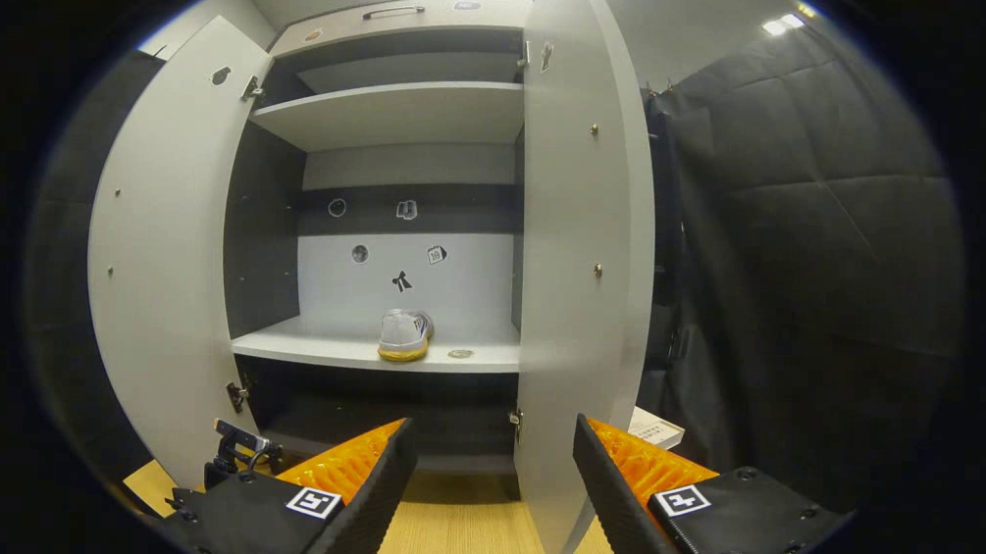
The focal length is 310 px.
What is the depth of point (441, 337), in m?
0.53
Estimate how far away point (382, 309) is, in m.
0.65
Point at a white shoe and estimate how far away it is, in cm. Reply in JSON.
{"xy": [403, 325], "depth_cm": 38.9}
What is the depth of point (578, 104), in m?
0.18
